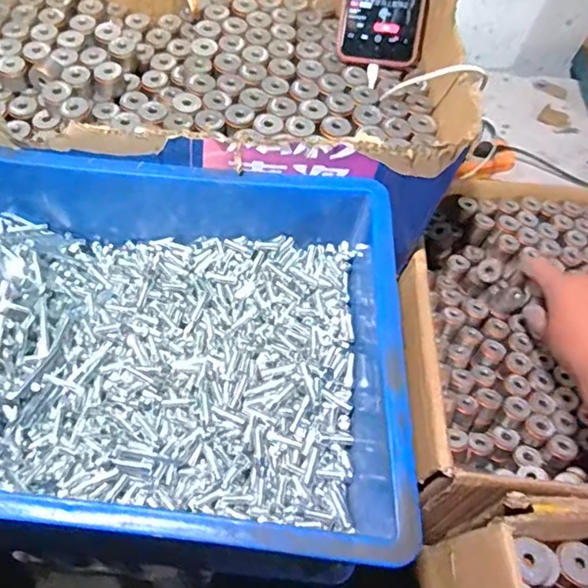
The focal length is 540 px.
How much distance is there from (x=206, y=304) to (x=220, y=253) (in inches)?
1.93

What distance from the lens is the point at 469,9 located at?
119.8 centimetres

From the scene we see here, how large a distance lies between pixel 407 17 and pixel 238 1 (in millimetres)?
180

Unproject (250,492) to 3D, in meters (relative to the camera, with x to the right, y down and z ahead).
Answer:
(-0.035, 0.152, 0.408)

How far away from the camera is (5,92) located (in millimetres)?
510

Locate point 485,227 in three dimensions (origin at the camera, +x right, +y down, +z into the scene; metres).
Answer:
(0.206, -0.072, 0.639)

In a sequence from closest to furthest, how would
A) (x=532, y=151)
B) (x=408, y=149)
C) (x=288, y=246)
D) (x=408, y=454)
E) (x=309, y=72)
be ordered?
(x=408, y=454)
(x=408, y=149)
(x=288, y=246)
(x=309, y=72)
(x=532, y=151)

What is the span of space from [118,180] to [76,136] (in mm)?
48

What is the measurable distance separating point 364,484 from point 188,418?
142 mm

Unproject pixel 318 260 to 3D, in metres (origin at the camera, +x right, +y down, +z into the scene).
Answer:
(0.019, -0.029, 0.504)

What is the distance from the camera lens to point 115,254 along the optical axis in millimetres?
502

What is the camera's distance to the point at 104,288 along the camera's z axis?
47.7 cm

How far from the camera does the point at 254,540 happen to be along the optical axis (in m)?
0.30

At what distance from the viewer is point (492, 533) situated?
42.8 centimetres

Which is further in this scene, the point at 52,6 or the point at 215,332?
the point at 52,6

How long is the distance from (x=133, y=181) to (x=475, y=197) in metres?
0.40

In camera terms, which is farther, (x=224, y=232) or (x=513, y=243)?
(x=513, y=243)

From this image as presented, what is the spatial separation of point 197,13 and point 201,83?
0.391ft

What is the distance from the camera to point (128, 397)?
413 millimetres

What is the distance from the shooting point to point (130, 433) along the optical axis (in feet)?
1.33

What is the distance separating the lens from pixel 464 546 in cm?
45.0

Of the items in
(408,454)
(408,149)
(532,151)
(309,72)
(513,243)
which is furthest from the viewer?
(532,151)

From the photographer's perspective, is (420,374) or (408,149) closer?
(408,149)
